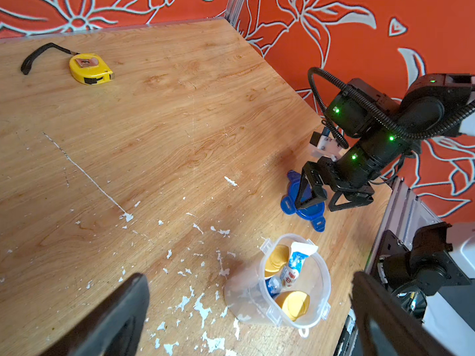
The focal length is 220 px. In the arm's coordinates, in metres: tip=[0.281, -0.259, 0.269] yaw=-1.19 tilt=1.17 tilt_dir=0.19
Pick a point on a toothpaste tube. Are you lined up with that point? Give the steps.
Toothpaste tube: pixel (302, 250)
Where the gripper would land, going straight down: (170, 322)
Error right in the picture ≈ 0.109 m
Error up in the picture ≈ 0.054 m
Picture right, in the arm's axes = (cos(yaw), sin(yaw)) = (cos(-1.19), sin(-1.19)) = (0.372, -0.928)
Picture up, in the arm's axes = (-sin(yaw), cos(yaw)) = (0.928, 0.372)
Move = error right × picture right + error up × picture up = 0.109 × (0.372, -0.928) + 0.054 × (0.928, 0.372) = (0.091, -0.081) m
Goal = tip + move = (0.281, -0.259) + (0.091, -0.081) = (0.372, -0.340) m
Distance to move = √(0.091² + (-0.081)²) = 0.122 m
Lined up (within 0.02 m)? 0.122 ≥ 0.02, so no
